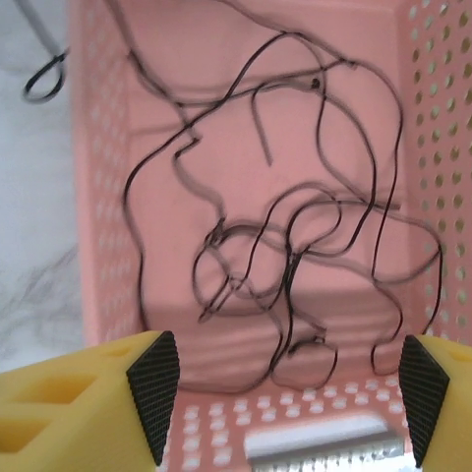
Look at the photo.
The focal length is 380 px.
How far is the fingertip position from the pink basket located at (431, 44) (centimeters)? around 23.7cm
